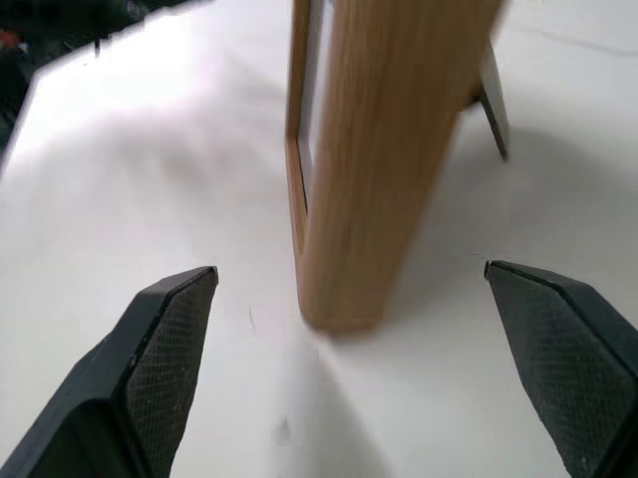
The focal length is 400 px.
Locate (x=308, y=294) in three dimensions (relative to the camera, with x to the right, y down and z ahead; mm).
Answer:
(-2, 18, 130)

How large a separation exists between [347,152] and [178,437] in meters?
0.070

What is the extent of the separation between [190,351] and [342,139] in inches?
2.25

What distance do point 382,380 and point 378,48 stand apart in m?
0.096

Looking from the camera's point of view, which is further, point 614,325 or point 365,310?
point 365,310

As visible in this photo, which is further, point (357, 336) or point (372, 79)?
point (357, 336)

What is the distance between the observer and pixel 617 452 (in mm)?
62

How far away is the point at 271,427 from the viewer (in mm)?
123

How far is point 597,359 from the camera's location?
2.45 inches

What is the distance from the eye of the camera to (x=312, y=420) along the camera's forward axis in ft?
0.401

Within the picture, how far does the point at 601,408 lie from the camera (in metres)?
0.062

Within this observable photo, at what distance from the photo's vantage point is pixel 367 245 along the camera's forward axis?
4.17 inches

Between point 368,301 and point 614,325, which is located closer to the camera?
point 614,325

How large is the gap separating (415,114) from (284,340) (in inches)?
3.65

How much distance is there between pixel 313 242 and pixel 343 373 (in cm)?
4.7

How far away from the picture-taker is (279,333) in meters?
0.145

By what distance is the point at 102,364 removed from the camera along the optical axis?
0.061m

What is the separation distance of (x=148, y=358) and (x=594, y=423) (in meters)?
0.073

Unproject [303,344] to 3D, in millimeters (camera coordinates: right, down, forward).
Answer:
(-4, 38, 140)

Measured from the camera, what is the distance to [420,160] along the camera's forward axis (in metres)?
0.090

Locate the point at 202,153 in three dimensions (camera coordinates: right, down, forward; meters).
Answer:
(-0.076, -0.058, 0.268)
